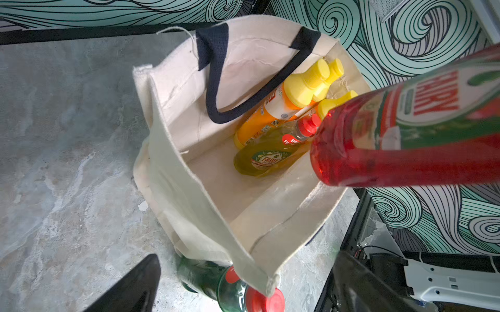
relative to the yellow-green Fairy bottle at (270,153), is the red dish soap bottle at (405,135) left or right in the picture? -> Right
With the camera as the reference point, is the red dish soap bottle at (405,135) closer or farther than the yellow-green Fairy bottle at (270,153)? -> Closer
To reach the red dish soap bottle at (405,135), does the gripper need to move down or up in the image? -> Up
